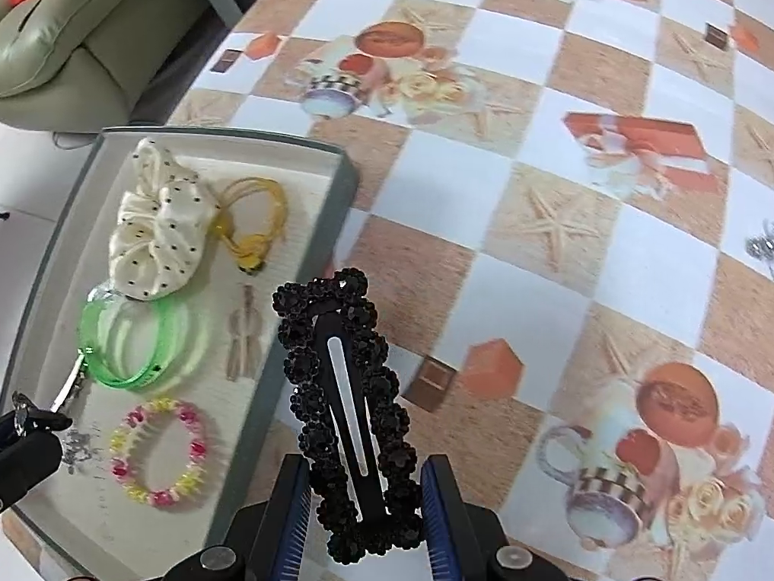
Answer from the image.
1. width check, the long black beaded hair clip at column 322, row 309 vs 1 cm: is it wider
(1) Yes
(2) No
(1) Yes
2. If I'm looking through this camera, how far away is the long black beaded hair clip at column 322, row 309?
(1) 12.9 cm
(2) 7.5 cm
(1) 12.9 cm
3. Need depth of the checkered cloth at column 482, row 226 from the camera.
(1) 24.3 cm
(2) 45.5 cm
(1) 24.3 cm
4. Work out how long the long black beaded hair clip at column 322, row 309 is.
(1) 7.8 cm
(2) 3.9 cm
(1) 7.8 cm
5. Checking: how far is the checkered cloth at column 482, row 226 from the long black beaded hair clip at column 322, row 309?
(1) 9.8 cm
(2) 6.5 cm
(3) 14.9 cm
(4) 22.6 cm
(3) 14.9 cm
